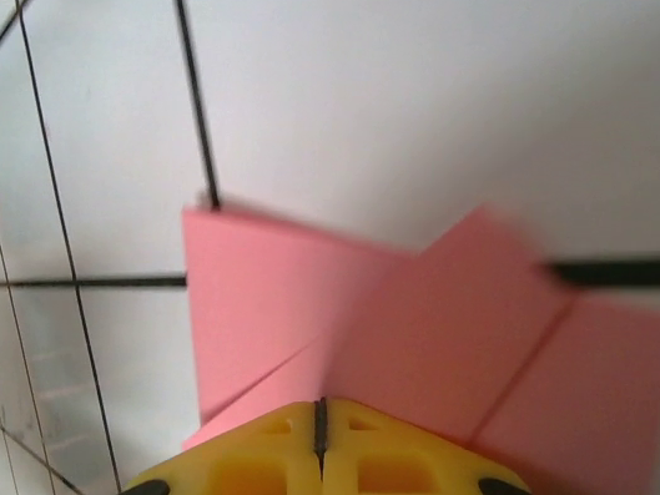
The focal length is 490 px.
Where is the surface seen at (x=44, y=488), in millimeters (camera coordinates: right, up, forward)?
(-162, -137, 272)

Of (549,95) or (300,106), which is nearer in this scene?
(549,95)

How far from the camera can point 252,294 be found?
105 mm

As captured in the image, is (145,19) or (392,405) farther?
(145,19)

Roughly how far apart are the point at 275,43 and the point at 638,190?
6.3 cm

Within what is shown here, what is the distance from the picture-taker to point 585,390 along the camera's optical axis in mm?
62

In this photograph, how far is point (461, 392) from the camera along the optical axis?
2.94 inches

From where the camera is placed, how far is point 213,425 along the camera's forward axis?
0.417ft

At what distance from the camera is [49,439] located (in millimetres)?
245

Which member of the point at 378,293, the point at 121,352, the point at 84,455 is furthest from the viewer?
the point at 84,455

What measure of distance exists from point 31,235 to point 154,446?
111mm

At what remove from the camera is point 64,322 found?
0.642 feet

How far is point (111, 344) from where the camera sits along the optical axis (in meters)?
0.165

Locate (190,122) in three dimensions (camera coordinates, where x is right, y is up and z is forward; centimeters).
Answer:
(-3.2, 2.8, 11.0)

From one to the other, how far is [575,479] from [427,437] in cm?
2.0

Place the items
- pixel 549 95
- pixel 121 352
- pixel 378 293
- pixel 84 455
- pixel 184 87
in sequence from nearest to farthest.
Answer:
pixel 549 95
pixel 378 293
pixel 184 87
pixel 121 352
pixel 84 455

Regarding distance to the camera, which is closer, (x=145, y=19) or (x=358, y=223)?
(x=358, y=223)

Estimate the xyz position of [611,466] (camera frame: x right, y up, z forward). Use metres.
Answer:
(0.035, -0.027, 0.062)

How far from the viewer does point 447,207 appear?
71 millimetres

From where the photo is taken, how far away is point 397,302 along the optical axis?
0.262ft

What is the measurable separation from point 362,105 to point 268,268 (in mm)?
39
